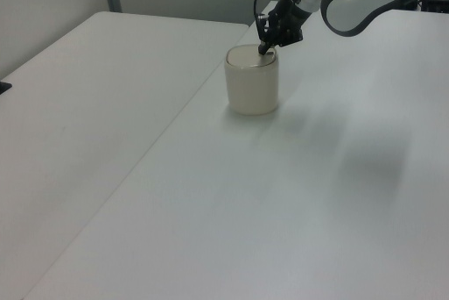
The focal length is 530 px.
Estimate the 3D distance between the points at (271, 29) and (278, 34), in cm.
2.6
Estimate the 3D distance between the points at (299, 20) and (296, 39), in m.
0.087
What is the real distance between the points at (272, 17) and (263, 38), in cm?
6.5
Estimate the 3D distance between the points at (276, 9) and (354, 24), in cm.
23.6
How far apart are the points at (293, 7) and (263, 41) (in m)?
0.137
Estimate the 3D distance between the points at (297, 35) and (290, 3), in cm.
11.6
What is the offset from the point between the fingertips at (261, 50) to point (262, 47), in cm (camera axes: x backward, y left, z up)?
1.8, -0.1, 0.3
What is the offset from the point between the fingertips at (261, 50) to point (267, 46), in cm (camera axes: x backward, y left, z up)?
2.4, -1.3, 0.4
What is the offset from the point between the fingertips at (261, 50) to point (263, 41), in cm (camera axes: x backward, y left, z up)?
3.6, -0.5, 1.4
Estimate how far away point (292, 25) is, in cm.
116.6
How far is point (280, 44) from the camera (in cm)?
124.9
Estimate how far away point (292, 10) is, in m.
1.135
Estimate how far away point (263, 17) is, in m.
1.190
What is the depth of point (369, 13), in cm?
97.4
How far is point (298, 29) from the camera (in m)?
1.213
